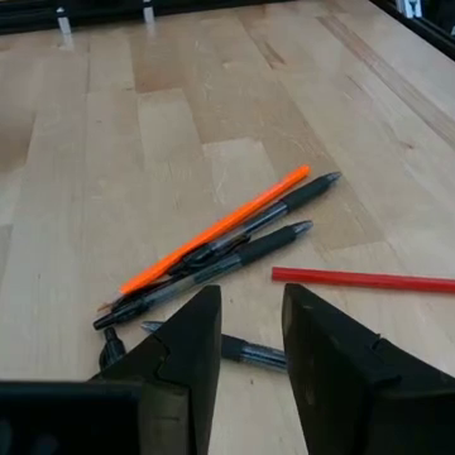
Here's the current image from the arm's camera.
If the robot picked up the orange pencil at (255, 204), it would carry it to the red pencil at (348, 278) by moving it to the right in the frame.
The correct sideways move for the gripper to line up with the pen at (283, 235) is to the right.
The red pencil at (348, 278) is the target; the vertical direction the orange pencil at (255, 204) needs to travel in the image is down.
